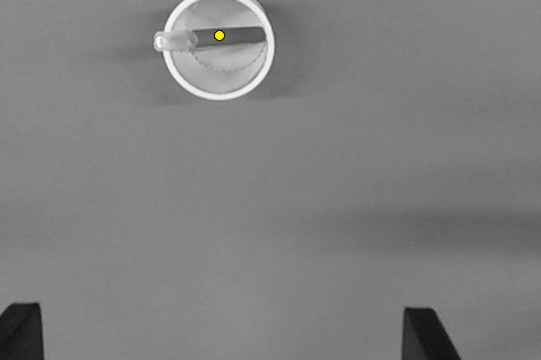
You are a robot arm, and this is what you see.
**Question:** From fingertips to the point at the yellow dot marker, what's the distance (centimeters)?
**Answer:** 38.8

